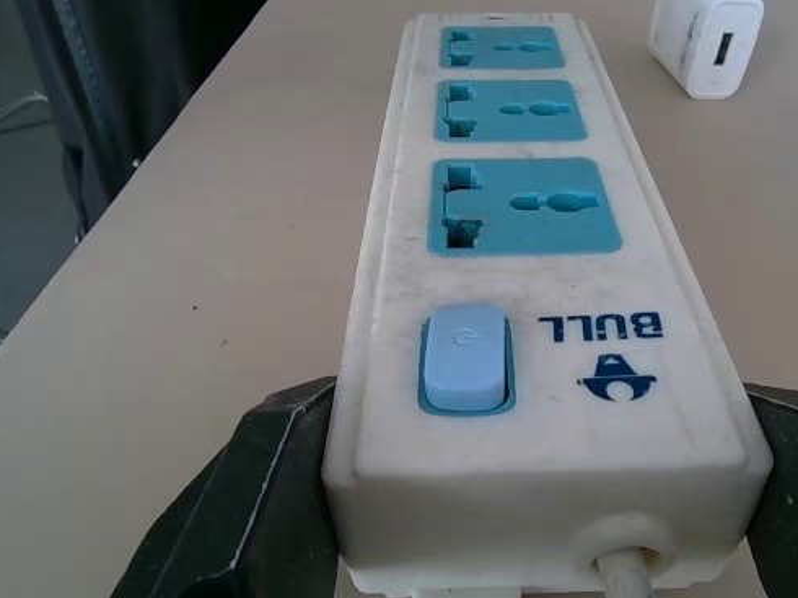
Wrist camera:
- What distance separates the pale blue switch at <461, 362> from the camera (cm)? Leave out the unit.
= 8.3
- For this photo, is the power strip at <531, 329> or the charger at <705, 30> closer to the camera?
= power strip
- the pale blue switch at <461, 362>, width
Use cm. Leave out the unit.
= 1.1
